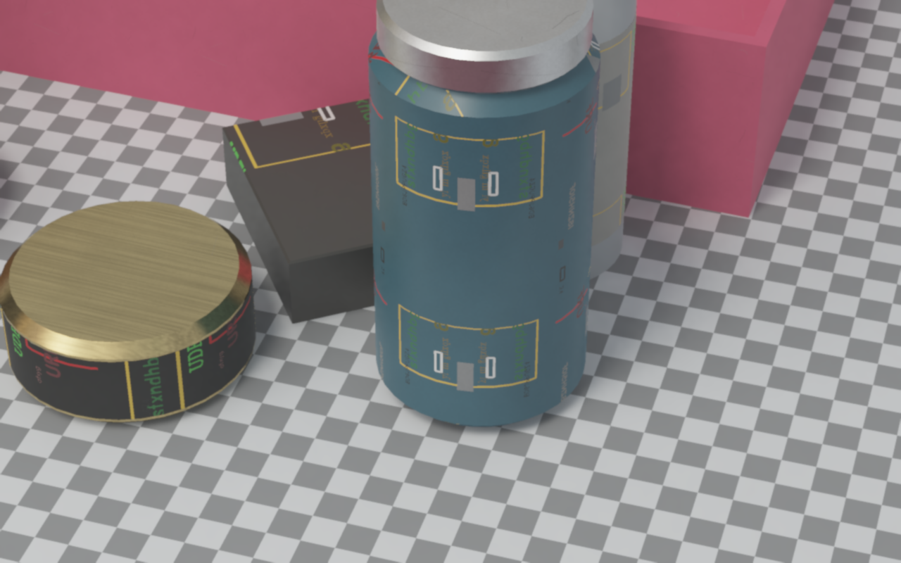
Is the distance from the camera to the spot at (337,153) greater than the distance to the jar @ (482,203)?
yes
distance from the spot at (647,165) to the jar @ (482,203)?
17.0 cm
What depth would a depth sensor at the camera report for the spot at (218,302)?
74.8 cm
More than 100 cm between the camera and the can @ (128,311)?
no
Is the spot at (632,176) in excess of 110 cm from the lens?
no
